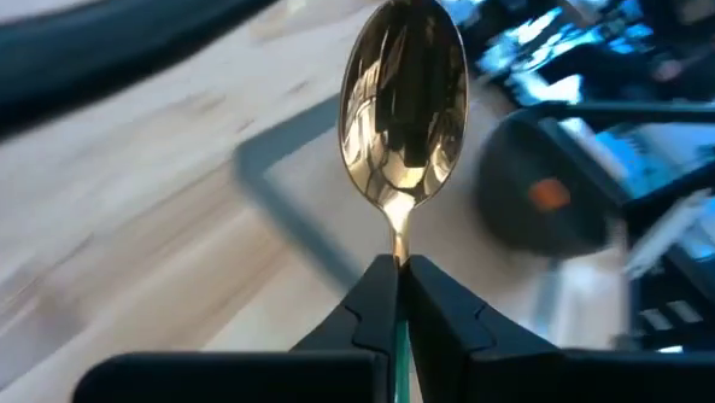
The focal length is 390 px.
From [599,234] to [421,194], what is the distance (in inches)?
13.29

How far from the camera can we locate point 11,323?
0.17 metres

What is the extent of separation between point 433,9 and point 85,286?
0.20 m

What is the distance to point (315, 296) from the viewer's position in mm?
250

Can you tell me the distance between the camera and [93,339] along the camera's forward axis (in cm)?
17.8

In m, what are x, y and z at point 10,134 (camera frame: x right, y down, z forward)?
(-0.180, -0.035, 0.206)

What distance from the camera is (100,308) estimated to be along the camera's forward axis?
186 mm

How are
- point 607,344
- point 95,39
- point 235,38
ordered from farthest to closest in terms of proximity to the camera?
point 607,344
point 235,38
point 95,39

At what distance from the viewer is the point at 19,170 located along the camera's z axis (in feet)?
0.65

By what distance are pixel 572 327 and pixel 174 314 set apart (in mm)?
363

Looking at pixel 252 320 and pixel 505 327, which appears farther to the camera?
pixel 252 320

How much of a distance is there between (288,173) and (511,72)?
0.44m

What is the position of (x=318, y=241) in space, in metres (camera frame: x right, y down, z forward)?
(-0.027, 0.028, 0.274)

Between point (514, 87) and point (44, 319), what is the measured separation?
599 millimetres

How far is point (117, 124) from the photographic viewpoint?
0.24 metres

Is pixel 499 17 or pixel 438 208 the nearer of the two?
pixel 438 208

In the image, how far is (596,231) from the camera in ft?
1.22

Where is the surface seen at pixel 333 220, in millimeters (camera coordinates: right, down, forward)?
(-18, 14, 291)

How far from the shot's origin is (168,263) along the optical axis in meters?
0.21

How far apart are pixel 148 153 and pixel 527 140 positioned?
1.176ft

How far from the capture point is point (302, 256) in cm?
26.1

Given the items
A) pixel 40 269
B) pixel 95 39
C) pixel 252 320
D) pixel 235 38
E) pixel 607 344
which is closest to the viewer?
pixel 40 269

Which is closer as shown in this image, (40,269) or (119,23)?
(40,269)
